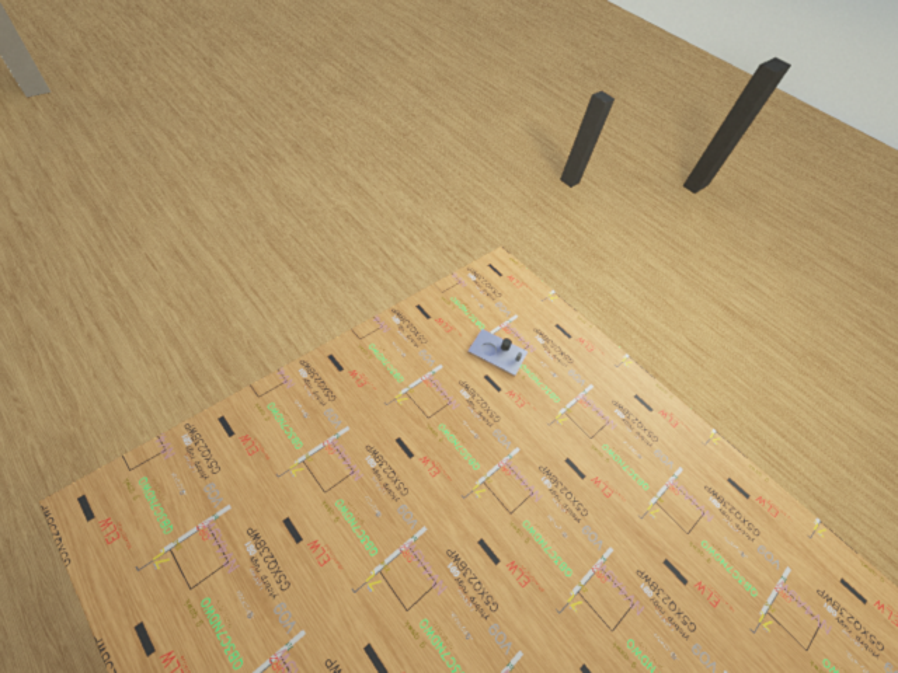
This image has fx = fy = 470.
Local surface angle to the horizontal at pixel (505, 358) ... 1°
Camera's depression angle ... 54°
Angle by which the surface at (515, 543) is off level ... 0°
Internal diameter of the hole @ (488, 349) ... 1.2 in
